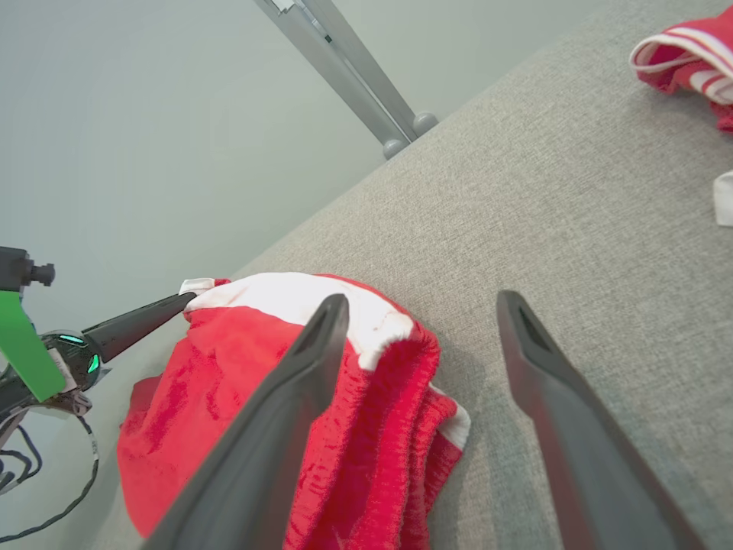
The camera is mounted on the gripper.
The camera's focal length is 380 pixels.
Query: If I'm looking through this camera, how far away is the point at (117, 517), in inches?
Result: 11.4 inches, roughly.
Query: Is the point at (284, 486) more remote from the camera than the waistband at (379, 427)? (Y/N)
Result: N.
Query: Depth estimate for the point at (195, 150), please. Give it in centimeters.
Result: About 62.5 centimeters.
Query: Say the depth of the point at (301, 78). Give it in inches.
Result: It's 21.7 inches away.
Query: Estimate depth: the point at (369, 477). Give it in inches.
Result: Somewhere near 4.9 inches.
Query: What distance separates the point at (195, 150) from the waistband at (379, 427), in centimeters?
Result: Roughly 61.9 centimeters.
